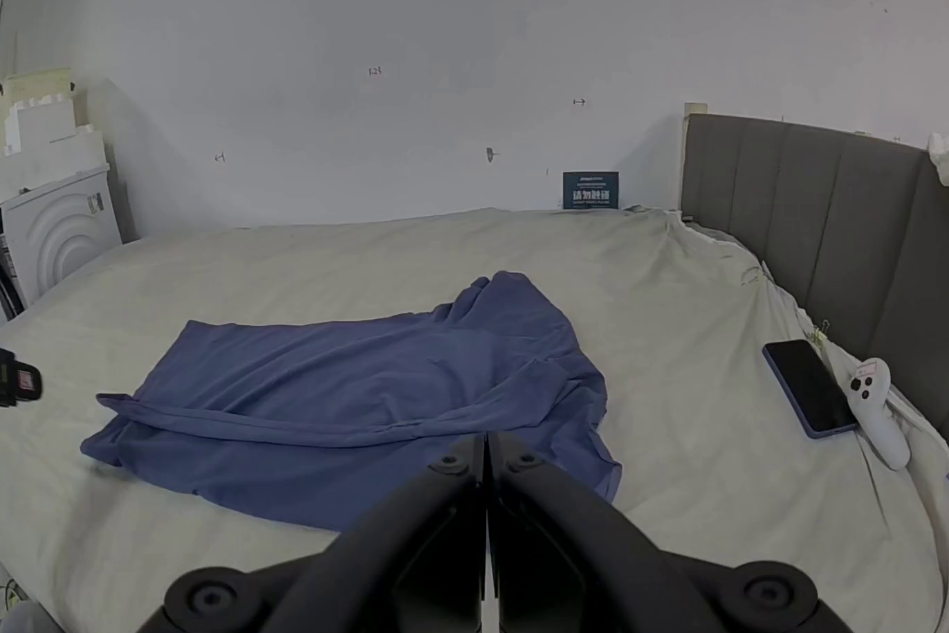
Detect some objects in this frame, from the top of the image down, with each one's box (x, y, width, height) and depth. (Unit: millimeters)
dark blue box: [562, 172, 57, 38], 1181 mm
blue folded cloth: [81, 272, 540, 259], 385 mm
black smartphone: [763, 339, 95, 100], 330 mm

